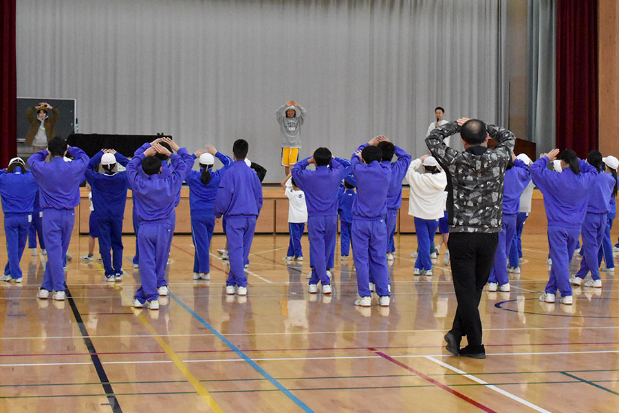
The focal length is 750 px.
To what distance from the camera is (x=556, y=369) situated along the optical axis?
557 cm

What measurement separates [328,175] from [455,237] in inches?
128

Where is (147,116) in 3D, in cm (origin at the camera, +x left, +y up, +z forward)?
(453, 251, 2102)

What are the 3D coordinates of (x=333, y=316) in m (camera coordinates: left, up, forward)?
(-0.25, -1.13, 7.71)

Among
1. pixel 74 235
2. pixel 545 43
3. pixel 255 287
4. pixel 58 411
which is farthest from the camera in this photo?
pixel 545 43

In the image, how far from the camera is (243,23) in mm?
21469

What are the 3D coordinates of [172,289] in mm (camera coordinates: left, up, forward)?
(1730, -1045, 9484)

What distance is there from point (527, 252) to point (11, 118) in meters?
12.2

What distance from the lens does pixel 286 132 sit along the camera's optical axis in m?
19.2

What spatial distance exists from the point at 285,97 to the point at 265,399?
1765 centimetres

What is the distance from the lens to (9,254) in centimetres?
982

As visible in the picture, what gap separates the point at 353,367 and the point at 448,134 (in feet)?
6.27

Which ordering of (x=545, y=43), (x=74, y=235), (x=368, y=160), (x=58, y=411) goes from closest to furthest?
(x=58, y=411) → (x=368, y=160) → (x=74, y=235) → (x=545, y=43)

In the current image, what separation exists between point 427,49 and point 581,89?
466 centimetres

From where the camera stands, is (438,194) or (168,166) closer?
(168,166)

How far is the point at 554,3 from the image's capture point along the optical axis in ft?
69.6

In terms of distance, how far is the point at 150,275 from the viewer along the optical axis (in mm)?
7922

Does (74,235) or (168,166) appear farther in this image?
(74,235)

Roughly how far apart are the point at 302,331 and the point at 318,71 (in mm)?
15928

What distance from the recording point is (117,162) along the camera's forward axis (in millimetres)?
9945

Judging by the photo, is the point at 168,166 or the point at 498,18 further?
the point at 498,18

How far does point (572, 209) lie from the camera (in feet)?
27.3

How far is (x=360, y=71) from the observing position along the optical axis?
880 inches
